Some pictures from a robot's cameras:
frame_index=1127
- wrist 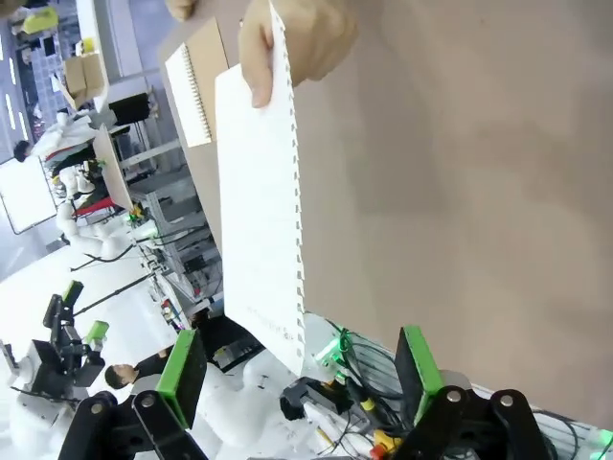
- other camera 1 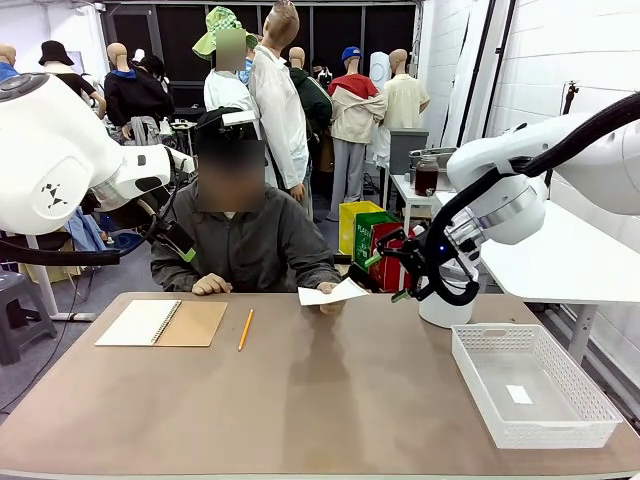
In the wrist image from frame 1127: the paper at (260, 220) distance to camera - 0.23m.
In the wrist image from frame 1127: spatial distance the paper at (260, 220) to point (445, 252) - 0.20m.
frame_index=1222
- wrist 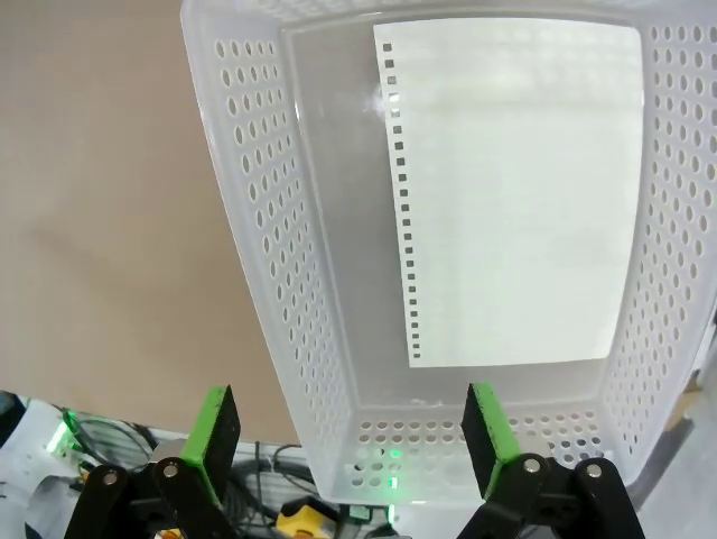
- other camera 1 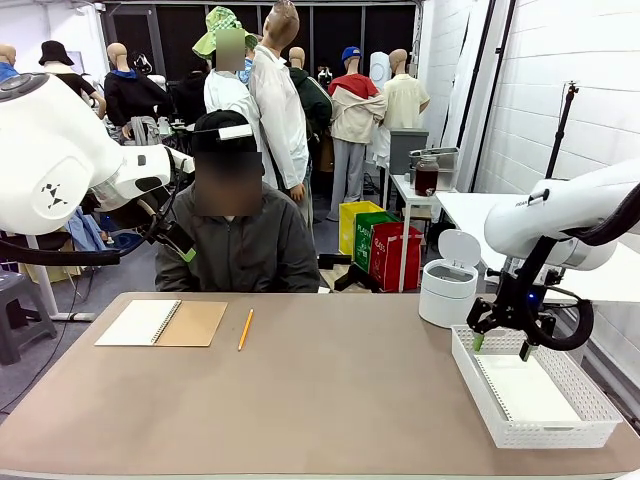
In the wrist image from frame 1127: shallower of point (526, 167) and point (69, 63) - Point (526, 167).
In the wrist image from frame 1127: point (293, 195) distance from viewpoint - 0.19m.
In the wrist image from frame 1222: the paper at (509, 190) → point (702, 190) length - 0.10m.
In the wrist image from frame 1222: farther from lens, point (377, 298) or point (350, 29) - Point (377, 298).
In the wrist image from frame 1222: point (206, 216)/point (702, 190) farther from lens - Point (206, 216).
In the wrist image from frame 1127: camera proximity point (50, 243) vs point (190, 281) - Point (190, 281).
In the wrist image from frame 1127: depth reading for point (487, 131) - 0.25m.
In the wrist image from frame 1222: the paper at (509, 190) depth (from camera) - 0.20m.
